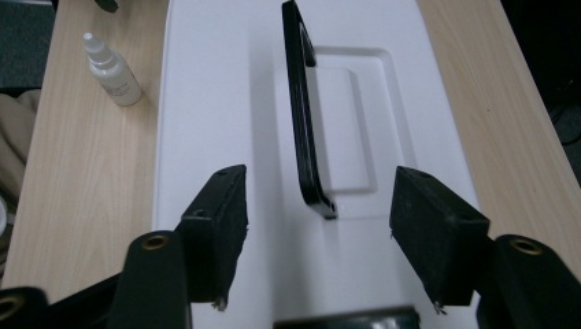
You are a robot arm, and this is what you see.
Need to know how long the small white screw-cap bottle is before moving on. I need it in mm. Tell me briefly. Answer: Best guess, 80mm.
Before I pick it up, is the small white screw-cap bottle wider than 10mm? Answer: yes
